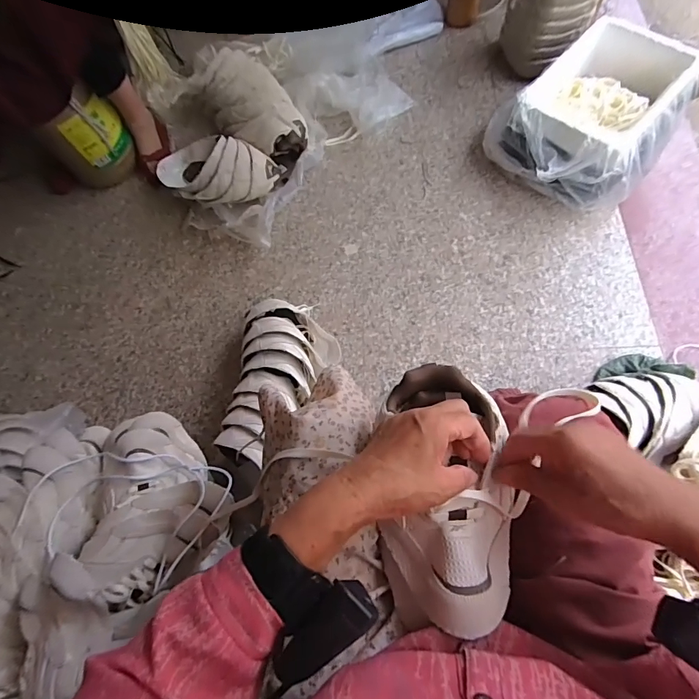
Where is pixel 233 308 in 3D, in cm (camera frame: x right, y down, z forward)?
(-27.2, -9.5, 95.4)

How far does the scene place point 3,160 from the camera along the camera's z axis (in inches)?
41.24

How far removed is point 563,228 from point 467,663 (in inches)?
36.55

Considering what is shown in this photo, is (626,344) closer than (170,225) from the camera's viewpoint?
Yes

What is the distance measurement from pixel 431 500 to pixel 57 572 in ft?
1.610

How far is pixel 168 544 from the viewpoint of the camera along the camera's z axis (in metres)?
0.532

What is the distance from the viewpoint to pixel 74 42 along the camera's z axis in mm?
799

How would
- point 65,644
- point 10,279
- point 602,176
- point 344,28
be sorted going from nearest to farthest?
1. point 65,644
2. point 602,176
3. point 10,279
4. point 344,28

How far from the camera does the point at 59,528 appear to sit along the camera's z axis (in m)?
0.593

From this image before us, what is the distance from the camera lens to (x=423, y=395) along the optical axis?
0.406 m

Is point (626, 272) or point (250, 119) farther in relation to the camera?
point (250, 119)

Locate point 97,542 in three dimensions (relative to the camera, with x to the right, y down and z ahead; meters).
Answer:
(-0.334, 0.256, 0.539)

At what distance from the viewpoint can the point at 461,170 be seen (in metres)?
1.031

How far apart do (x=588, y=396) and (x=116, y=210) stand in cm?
117.1

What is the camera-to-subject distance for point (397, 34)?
1.211 m

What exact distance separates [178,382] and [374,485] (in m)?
0.725

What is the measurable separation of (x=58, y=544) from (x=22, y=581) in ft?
0.179

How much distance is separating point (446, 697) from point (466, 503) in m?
0.132

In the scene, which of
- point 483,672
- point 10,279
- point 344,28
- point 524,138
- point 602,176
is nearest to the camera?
point 483,672

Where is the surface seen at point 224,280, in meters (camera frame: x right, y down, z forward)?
(-0.301, -0.167, 0.981)

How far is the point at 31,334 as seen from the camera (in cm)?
94.8

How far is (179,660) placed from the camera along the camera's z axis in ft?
0.785

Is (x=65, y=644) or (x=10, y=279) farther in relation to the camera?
(x=10, y=279)
